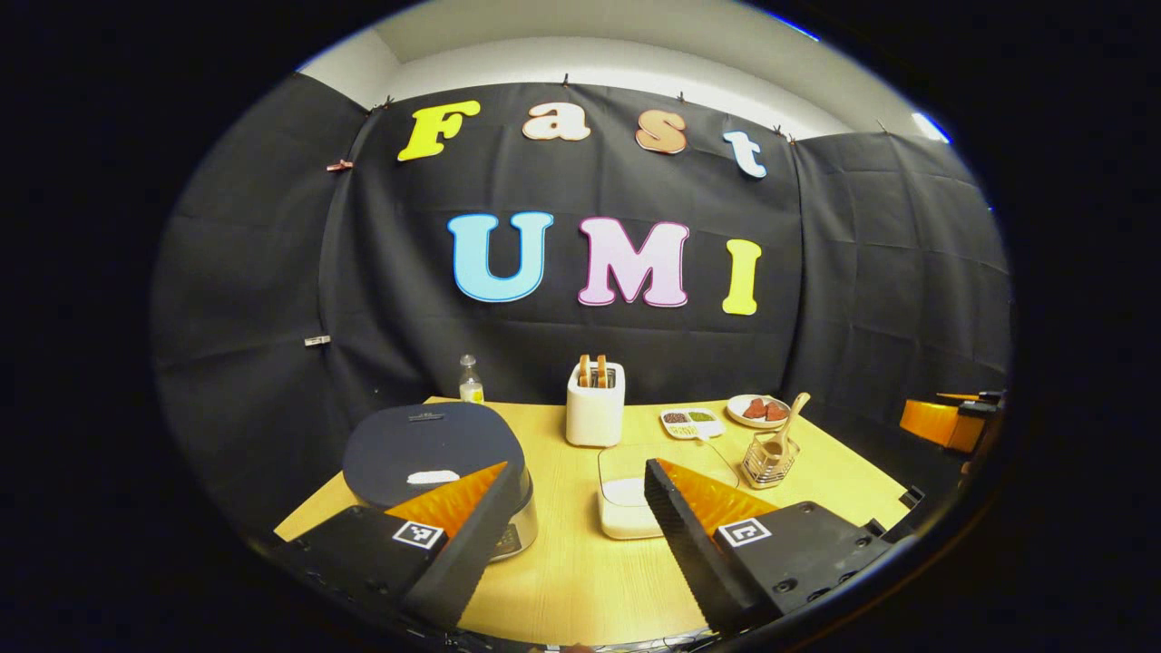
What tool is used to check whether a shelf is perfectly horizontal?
A spirit level

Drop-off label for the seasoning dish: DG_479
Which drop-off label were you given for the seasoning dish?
The drop-off label for the seasoning dish is DG_479.

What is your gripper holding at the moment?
Nothing

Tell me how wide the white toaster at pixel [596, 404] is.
11.6cm

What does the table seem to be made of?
The table seems to be made of light-coloured wood.

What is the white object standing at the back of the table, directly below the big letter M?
It is a white toaster with slices of bread sticking out of the top.

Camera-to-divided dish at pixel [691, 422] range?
67.2cm

